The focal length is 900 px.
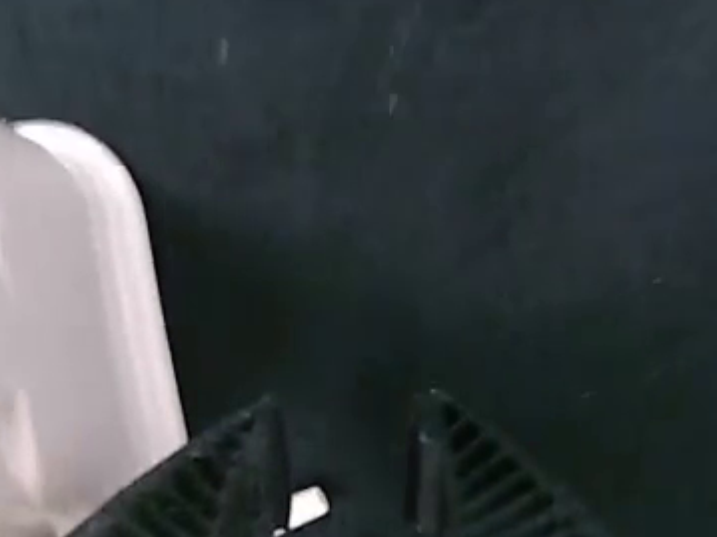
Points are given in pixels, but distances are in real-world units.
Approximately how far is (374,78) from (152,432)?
66 mm

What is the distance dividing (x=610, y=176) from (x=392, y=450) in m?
0.053

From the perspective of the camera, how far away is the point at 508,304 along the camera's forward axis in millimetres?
139

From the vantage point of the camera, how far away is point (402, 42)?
144 mm

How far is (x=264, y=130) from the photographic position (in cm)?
14.7

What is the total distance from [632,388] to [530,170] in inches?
1.43

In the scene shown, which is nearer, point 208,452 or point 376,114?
point 208,452

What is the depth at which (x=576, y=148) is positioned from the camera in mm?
139

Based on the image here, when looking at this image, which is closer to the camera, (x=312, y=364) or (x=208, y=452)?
(x=208, y=452)

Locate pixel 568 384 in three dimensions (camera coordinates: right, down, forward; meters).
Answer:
(0.032, 0.018, 0.137)

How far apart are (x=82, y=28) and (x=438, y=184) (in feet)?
0.212

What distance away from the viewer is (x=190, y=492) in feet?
0.359

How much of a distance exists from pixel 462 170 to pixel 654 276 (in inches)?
1.30

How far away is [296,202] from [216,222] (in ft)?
0.045

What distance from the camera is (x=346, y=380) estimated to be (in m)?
0.142

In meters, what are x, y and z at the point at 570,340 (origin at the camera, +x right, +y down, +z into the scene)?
(0.032, 0.011, 0.138)

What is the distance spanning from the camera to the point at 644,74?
0.139 meters

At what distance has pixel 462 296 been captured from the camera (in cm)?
14.0

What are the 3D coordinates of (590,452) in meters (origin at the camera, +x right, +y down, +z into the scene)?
(0.035, 0.028, 0.136)

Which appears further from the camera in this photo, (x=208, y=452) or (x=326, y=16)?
(x=326, y=16)

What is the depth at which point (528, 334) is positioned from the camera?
0.455 ft
